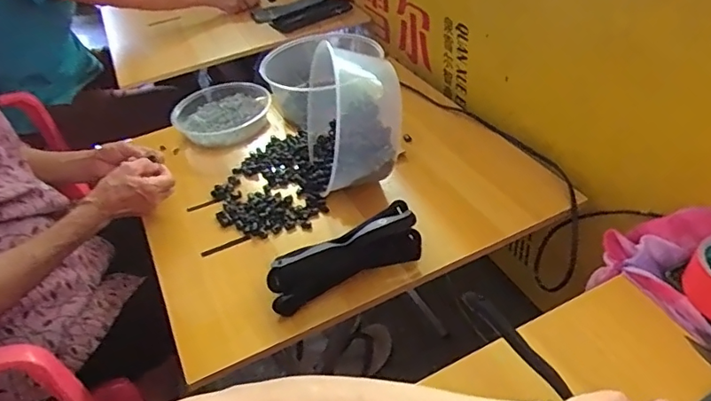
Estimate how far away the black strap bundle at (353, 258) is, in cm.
70.8
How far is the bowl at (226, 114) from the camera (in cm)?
105.4
